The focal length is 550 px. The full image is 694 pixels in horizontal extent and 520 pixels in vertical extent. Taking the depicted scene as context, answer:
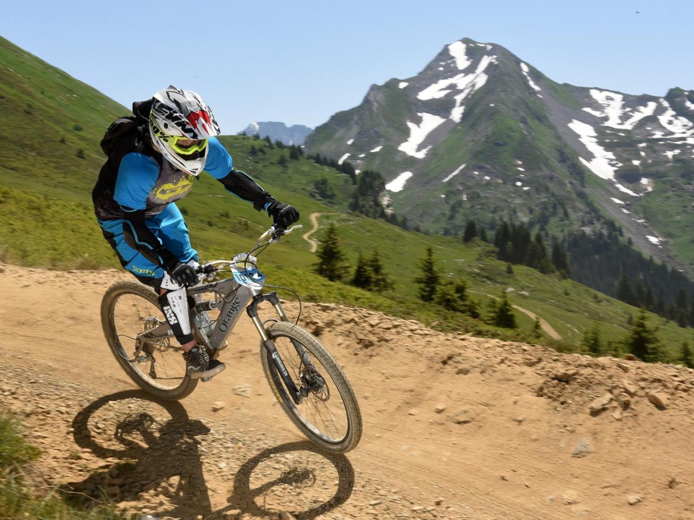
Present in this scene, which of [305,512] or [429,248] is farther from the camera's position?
[429,248]

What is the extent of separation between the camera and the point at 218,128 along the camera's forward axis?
6406 mm

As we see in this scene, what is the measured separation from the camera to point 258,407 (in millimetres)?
8335

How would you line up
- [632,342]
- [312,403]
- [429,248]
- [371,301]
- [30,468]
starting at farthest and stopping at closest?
[429,248]
[632,342]
[371,301]
[312,403]
[30,468]

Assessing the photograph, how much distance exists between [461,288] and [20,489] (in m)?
43.1

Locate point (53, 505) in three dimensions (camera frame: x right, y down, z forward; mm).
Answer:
(-2628, 2207, 4958)

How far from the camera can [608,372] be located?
9.04m

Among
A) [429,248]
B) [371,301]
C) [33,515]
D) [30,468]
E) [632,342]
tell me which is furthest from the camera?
[429,248]

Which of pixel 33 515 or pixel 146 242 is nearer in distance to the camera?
pixel 33 515

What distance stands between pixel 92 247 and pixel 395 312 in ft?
45.8

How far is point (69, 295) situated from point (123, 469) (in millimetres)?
6333

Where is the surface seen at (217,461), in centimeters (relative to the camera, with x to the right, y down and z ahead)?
(-162, 252, 687)

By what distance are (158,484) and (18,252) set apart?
41.5 ft

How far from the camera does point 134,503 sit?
5887 mm

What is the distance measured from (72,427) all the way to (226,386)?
92.8 inches

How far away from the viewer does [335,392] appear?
22.5ft

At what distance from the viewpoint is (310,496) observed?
6.27 m

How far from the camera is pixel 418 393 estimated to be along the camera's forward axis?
9.25m

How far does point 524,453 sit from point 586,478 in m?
0.86

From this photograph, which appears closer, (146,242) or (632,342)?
(146,242)

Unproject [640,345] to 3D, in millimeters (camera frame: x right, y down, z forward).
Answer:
(18893, 5504, 34600)

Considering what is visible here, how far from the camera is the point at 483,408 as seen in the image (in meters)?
8.71

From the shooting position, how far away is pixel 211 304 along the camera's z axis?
7580 millimetres
